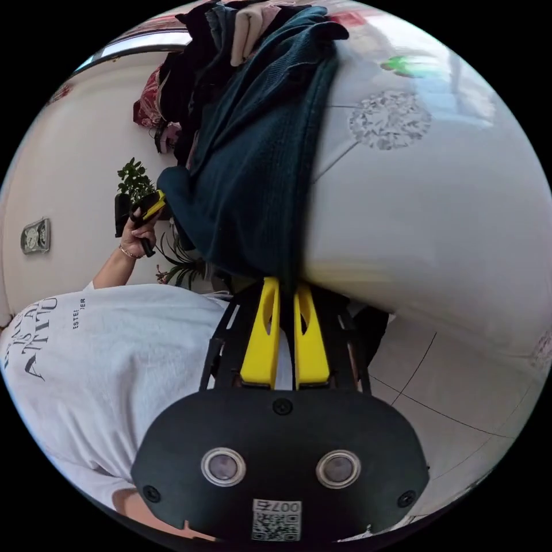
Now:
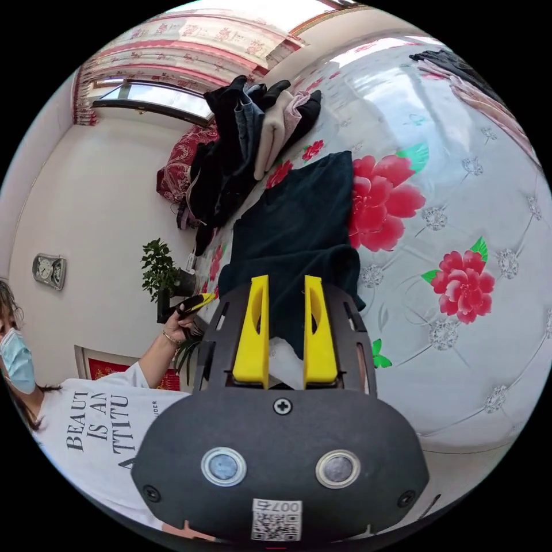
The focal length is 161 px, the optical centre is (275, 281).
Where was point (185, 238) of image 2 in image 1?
[166, 161]
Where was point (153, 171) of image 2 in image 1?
[129, 105]
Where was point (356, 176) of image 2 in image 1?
out of view
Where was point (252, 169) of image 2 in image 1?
[228, 57]
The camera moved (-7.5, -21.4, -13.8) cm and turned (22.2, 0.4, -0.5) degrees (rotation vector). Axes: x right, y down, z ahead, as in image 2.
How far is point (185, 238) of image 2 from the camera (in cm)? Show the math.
In image 1: (166, 161)
Lens distortion: too large to triangulate
Depth ≈ 165.4 cm
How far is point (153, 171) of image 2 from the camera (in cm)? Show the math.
In image 1: (129, 105)
Lens distortion: too large to triangulate
Depth ≈ 135.6 cm
